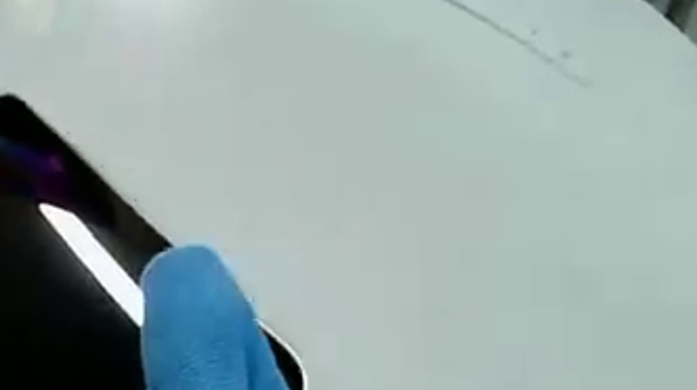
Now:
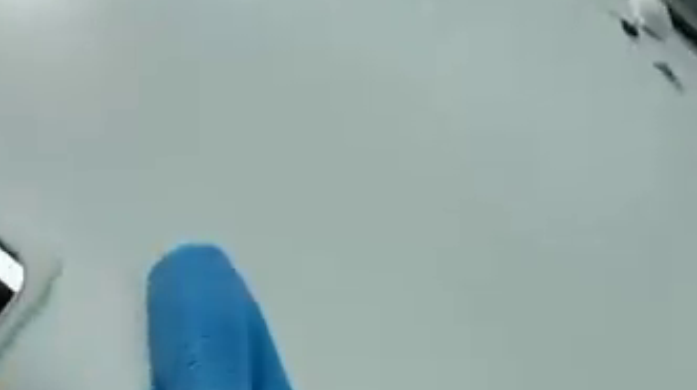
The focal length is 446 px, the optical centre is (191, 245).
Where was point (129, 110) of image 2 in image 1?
[369, 183]
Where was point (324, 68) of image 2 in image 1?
[535, 167]
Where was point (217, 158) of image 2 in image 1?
[461, 261]
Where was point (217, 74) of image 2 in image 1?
[447, 157]
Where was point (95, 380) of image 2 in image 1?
out of view
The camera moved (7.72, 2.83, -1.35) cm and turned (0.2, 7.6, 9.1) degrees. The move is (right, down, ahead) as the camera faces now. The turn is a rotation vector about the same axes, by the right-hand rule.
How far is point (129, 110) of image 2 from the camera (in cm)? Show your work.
In image 1: (369, 183)
Lens distortion: too large to triangulate
Depth ≈ 20.4 cm
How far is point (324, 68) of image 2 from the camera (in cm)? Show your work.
In image 1: (535, 167)
Lens distortion: too large to triangulate
Depth ≈ 21.9 cm
